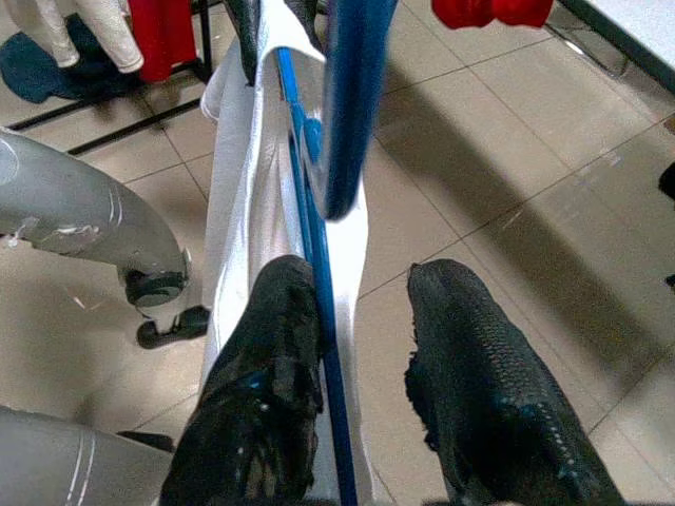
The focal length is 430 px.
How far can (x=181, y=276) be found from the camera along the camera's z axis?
2.234ft

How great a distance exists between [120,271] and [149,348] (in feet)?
1.16

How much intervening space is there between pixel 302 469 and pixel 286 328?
0.02 metres

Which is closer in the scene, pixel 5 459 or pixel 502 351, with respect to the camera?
pixel 502 351

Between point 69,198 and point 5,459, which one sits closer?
point 5,459

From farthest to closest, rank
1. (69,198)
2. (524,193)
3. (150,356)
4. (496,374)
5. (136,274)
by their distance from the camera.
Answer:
(524,193), (150,356), (136,274), (69,198), (496,374)

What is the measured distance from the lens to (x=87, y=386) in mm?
884

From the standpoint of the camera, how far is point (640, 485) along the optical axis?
3.047ft

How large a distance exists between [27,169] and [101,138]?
2.895ft

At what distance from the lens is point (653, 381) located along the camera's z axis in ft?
3.43

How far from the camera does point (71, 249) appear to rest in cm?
46.9

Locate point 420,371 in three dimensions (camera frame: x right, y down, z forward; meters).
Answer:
(0.015, 0.023, 0.077)

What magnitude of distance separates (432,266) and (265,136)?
93mm

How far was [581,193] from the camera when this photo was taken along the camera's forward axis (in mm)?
1325

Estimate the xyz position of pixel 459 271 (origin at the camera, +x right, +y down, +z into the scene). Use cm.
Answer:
(2.4, 0.5, 8.3)

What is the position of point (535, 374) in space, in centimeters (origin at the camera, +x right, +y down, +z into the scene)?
(2.9, 1.9, 6.0)

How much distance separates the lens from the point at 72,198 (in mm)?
431

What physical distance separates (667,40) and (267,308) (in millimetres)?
635

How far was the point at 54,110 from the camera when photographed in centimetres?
118.2

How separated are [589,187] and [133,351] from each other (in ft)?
4.57

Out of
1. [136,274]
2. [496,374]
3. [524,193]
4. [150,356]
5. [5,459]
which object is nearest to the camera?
[496,374]

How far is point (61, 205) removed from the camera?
0.42 meters

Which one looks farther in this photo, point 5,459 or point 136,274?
point 136,274
